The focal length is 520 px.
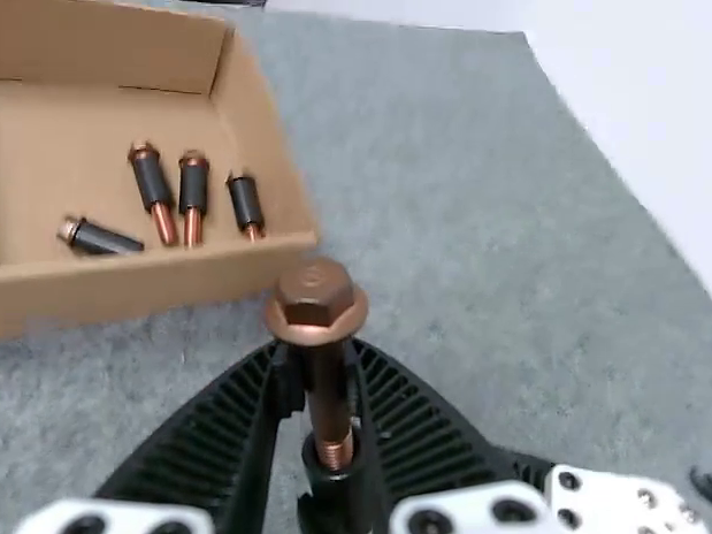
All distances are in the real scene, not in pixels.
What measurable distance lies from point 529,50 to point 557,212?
0.989 feet

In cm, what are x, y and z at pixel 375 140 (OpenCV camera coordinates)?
(1.8, -11.9, 49.4)

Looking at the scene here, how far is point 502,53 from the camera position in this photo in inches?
26.72

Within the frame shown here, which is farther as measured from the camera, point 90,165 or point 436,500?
point 90,165

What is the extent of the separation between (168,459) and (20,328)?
240 mm

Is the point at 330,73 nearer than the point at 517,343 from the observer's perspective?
No

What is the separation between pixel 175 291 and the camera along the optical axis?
0.991 feet

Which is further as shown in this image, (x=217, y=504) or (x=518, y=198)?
(x=518, y=198)

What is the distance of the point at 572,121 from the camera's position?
638 millimetres

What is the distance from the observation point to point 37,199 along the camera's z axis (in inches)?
13.14

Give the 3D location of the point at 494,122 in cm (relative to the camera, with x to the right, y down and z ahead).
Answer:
(15.1, -15.9, 57.9)

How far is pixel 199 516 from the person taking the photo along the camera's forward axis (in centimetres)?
7.3

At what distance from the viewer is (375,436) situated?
0.094 metres

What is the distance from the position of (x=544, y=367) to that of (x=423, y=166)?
0.690 ft

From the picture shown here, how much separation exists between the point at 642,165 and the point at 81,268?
597 mm

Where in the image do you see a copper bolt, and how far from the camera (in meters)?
[319, 338], 0.111 meters

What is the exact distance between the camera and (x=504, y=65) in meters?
0.662

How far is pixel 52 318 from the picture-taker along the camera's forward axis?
27.9 cm
